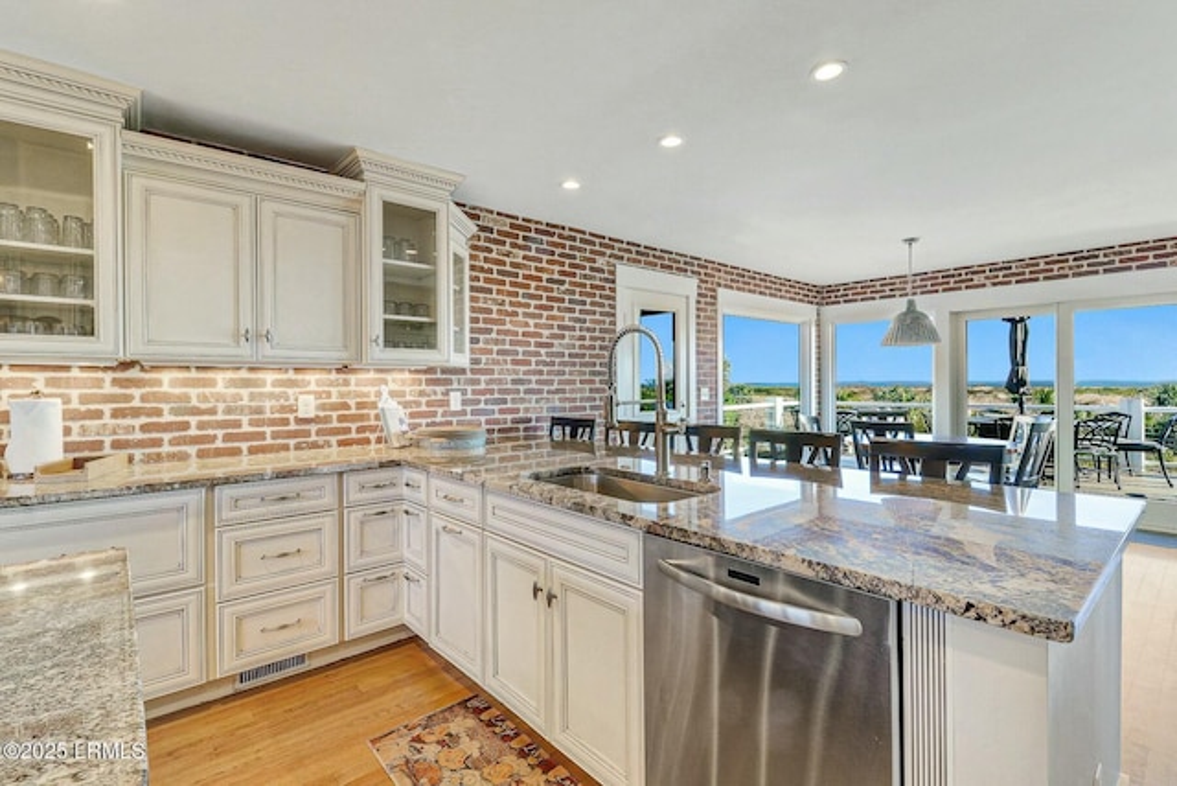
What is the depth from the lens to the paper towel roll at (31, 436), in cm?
200.0
